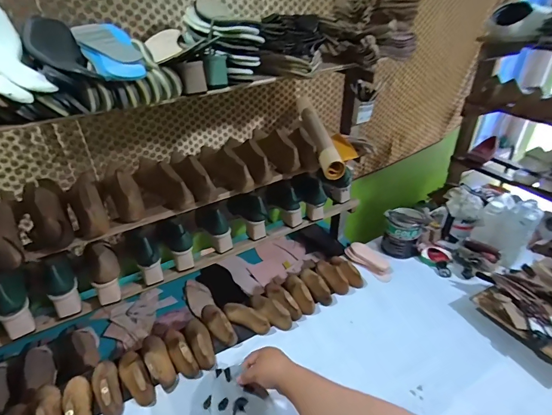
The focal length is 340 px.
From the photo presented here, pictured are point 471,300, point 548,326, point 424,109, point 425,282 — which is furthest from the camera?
point 424,109

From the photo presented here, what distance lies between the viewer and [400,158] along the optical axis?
1.820 m

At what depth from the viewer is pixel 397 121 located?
1.638 meters

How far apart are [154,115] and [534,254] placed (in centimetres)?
121.8

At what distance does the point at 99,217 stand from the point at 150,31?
21.23 inches

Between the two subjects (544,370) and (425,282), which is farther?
(425,282)

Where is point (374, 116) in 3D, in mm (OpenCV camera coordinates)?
(450, -414, 1544)

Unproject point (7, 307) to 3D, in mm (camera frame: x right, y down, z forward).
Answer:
(-550, 204, 691)

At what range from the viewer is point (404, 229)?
1.033 m

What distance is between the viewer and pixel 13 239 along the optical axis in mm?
632

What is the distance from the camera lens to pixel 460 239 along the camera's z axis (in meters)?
1.104

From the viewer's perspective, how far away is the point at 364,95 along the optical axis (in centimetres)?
101.4

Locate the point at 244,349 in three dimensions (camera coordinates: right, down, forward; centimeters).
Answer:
(-7.6, 34.2, 81.5)

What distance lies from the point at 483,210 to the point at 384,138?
69.5cm

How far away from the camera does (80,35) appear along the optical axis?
0.645 metres

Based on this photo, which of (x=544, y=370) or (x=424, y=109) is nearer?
(x=544, y=370)

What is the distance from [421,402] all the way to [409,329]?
0.657 ft

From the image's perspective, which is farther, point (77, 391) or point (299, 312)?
point (299, 312)

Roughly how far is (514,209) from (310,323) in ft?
2.308

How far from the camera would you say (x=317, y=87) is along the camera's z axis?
129.0cm

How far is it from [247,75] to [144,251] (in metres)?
0.474

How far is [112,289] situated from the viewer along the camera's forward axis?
782 mm

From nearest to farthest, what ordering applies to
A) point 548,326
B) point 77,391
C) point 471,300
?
point 77,391 → point 548,326 → point 471,300
